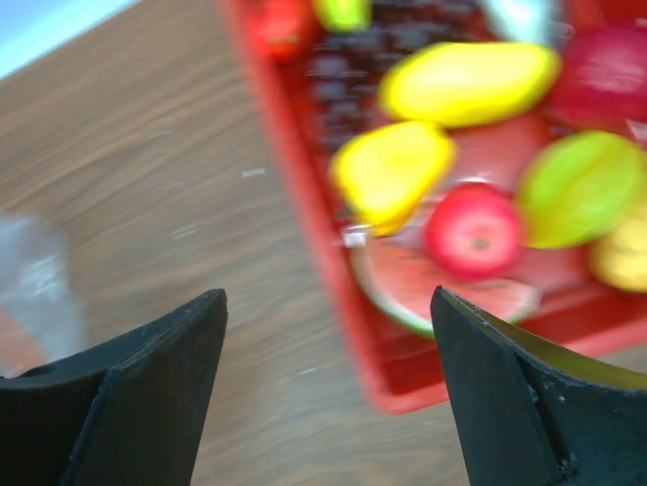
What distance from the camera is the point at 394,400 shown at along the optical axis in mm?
280

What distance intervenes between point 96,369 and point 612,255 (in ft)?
1.06

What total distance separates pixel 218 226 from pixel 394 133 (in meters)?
0.19

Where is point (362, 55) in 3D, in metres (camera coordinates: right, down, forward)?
(0.024, -0.152, 0.309)

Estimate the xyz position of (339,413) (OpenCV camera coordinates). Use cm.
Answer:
(0.7, 15.2, 36.6)

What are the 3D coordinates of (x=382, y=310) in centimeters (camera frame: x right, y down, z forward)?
(4.1, 4.8, 31.7)

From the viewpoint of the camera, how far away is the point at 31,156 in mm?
429

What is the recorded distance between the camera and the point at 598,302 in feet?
1.02

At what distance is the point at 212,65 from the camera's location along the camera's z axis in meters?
0.39

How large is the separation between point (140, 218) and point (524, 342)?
1.307ft

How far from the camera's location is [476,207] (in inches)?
10.80

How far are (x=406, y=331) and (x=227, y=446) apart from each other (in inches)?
8.23

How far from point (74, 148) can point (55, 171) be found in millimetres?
34

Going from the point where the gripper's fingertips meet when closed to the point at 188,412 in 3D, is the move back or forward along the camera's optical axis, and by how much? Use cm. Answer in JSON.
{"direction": "back", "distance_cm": 3.9}

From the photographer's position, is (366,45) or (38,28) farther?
(38,28)

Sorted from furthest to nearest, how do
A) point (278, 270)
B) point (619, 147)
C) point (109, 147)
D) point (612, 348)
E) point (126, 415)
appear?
point (109, 147), point (278, 270), point (619, 147), point (612, 348), point (126, 415)

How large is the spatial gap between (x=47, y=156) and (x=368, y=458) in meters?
0.45

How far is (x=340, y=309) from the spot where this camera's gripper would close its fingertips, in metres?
0.14

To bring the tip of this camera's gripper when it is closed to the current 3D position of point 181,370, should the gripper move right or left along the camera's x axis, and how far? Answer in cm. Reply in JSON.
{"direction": "left", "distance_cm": 3.9}

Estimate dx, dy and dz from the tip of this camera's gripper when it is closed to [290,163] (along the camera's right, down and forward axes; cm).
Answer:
(-2.9, -8.1, 14.6)

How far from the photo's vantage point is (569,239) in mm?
292

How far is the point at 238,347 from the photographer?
1.262ft

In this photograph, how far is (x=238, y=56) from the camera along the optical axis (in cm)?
38.7

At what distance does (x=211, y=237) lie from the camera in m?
0.39

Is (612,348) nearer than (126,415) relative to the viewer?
No

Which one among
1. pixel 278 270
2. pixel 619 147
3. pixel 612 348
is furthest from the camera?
pixel 278 270

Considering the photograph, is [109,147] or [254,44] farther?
[109,147]
